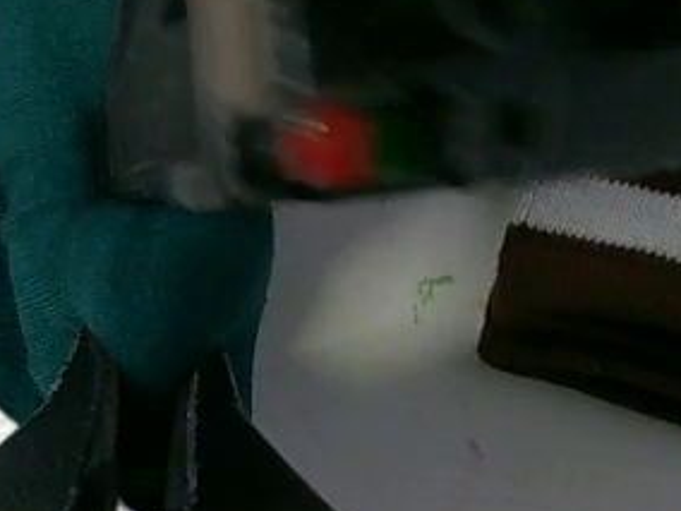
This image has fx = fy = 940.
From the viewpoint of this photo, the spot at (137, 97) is 11.1 cm away.
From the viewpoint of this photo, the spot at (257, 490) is 8.6 cm away.
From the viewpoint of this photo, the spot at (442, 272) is 17.4 cm away.
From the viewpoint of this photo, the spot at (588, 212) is 16.9 cm away.
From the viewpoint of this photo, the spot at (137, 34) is 10.7 cm away.
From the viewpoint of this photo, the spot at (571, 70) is 6.5 cm away.
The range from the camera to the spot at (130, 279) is 12.7 cm.
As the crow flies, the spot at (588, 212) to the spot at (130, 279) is 8.3 cm.
